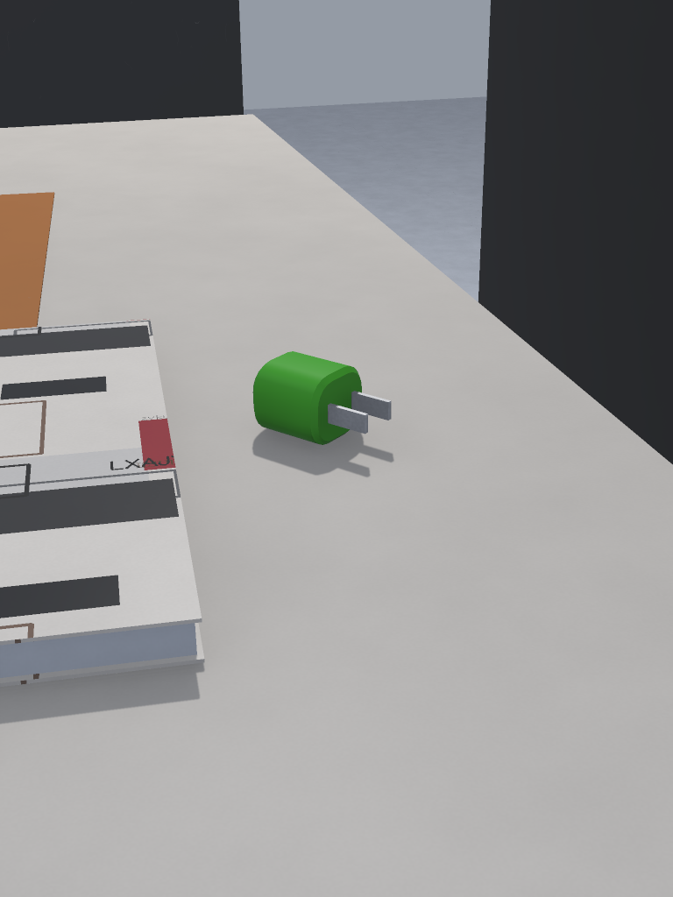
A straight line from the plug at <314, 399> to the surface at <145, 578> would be 10.6 cm long.
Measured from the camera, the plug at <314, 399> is 37.6 cm away.
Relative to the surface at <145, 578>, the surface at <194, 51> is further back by 73.1 cm.
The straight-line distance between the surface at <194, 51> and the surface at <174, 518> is 79.1 cm.
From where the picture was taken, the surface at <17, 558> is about 29.9 cm away.
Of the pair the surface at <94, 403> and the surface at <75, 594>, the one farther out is the surface at <94, 403>.
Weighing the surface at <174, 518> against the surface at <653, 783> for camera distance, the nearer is the surface at <653, 783>.
